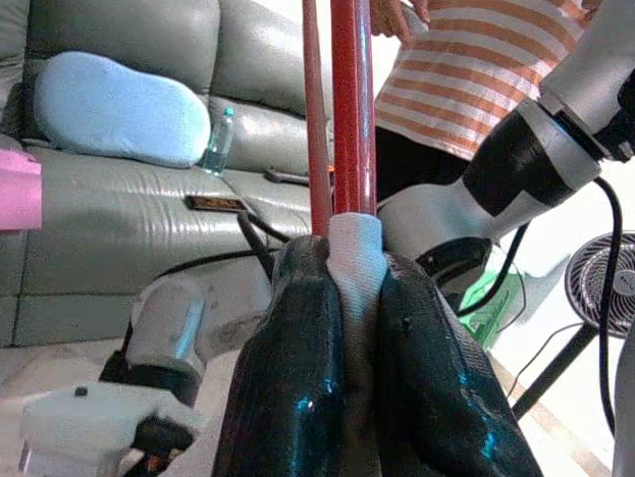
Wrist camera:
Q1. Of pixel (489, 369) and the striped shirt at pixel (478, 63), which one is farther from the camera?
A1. The striped shirt at pixel (478, 63) is farther.

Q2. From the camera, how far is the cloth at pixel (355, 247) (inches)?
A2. About 3.1 inches.

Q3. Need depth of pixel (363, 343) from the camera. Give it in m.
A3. Maybe 0.073 meters.

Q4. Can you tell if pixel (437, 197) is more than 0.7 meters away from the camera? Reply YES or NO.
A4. NO

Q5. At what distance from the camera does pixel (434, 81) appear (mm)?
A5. Depth: 887 millimeters.

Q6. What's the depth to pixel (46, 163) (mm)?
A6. The depth is 935 millimeters.

